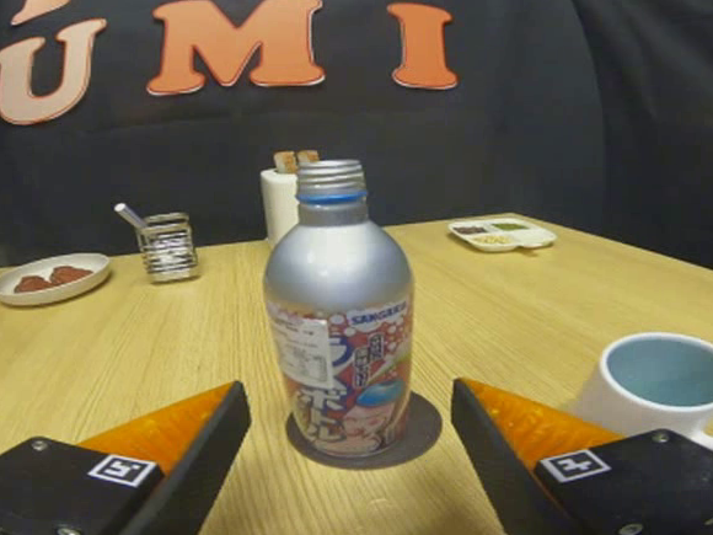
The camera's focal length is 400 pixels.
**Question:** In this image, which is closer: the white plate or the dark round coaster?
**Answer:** The dark round coaster.

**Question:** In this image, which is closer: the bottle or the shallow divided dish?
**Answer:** The bottle.

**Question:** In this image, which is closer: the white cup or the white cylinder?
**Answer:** The white cup.

